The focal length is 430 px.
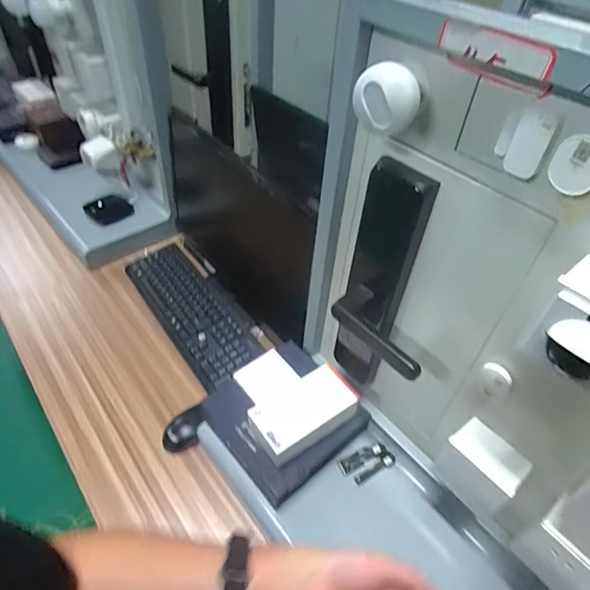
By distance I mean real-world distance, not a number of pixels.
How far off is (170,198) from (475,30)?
1.04 metres

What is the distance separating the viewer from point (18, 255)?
1203 millimetres

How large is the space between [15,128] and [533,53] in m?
1.66

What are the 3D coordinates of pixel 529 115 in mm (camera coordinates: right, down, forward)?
(189, -145, 344)

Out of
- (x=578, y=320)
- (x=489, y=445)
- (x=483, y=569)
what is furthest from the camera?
(x=483, y=569)

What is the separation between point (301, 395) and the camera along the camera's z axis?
0.66 metres

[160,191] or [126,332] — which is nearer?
[126,332]

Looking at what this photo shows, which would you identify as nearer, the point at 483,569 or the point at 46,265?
the point at 483,569

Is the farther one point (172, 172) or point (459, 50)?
point (172, 172)

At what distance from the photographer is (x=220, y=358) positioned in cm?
87.8

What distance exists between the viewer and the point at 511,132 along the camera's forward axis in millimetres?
359

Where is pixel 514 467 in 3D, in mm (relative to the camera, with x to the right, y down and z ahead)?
(261, 205, 510)

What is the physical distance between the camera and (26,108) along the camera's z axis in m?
1.57

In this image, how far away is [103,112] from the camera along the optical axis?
1.19m

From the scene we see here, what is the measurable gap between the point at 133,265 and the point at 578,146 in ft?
3.24

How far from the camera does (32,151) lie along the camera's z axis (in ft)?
4.81

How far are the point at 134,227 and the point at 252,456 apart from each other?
0.78m

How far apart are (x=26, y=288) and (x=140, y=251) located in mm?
305

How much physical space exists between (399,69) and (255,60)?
0.83 metres

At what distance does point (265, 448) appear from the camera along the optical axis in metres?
0.65

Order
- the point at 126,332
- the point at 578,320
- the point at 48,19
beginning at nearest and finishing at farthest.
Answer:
the point at 578,320 < the point at 126,332 < the point at 48,19

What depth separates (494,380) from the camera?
492 millimetres

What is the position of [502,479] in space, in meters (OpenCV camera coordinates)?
(0.243, 0.216, 0.502)
